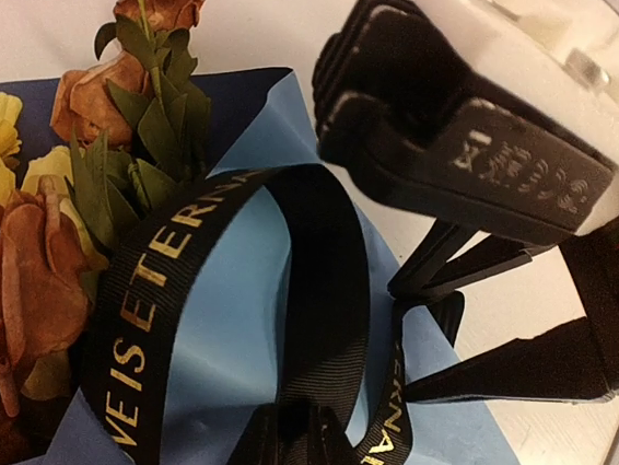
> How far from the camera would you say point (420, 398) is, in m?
0.122 m
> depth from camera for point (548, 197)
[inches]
2.0 in
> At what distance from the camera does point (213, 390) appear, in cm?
9.1 cm
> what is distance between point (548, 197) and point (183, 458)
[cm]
10.1 cm
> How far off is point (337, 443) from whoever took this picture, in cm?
7.3 cm
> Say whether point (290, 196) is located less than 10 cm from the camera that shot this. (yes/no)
No
